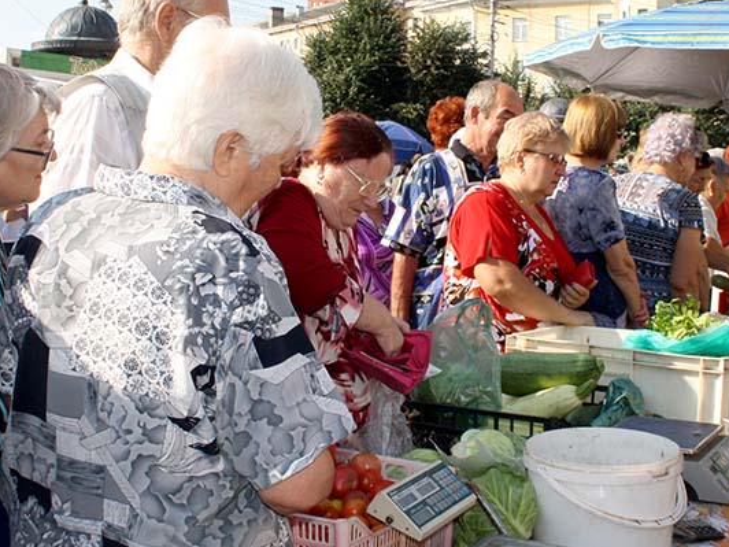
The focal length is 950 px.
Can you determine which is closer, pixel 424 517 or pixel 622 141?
pixel 424 517

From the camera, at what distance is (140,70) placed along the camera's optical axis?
9.24 ft

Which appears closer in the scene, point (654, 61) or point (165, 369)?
point (165, 369)

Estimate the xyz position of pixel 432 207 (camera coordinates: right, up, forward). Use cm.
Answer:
(31, 30, 441)

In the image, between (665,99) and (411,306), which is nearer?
(411,306)

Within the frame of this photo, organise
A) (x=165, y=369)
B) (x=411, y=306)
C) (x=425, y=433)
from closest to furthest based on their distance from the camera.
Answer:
1. (x=165, y=369)
2. (x=425, y=433)
3. (x=411, y=306)

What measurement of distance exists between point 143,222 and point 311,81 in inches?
14.6

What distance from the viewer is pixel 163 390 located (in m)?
1.41

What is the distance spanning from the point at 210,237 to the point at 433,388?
4.76 feet

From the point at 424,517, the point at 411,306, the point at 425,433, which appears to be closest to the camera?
the point at 424,517

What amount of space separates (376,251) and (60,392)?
131 inches

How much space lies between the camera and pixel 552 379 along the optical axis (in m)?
2.98

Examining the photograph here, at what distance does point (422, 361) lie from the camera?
8.62 ft

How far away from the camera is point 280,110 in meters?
1.52

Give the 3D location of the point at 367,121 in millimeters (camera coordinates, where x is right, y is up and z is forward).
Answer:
(10, 440, 2743)

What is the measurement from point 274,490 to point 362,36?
29.4 m

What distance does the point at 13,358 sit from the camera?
163cm

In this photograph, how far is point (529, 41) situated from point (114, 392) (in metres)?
54.0

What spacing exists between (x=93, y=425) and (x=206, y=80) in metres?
0.57

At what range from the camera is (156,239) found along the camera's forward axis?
1.43 meters

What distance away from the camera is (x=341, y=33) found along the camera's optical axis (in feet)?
98.1

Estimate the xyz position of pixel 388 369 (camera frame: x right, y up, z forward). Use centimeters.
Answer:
(6, -25, 255)

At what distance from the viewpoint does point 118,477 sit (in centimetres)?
144
